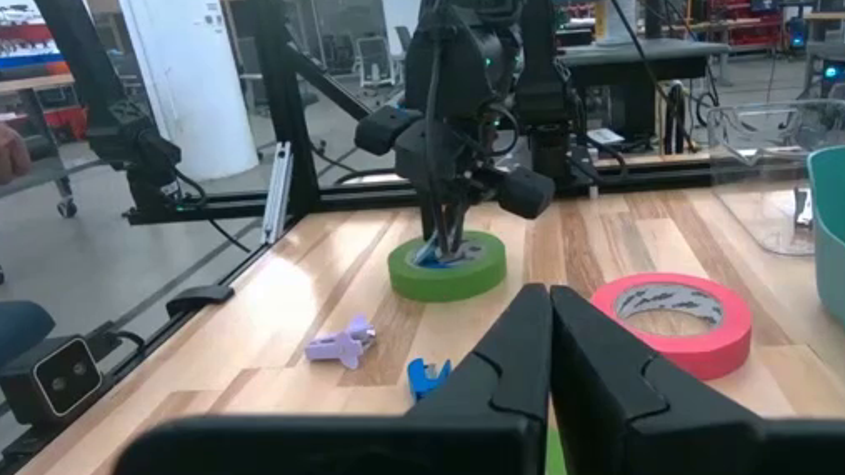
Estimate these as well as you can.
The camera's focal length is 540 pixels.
Operator: Which one is closer to the fingertips here, the pink-red roll at x=709, y=354 or the green tape roll at x=472, y=275?
Robot: Should be the pink-red roll.
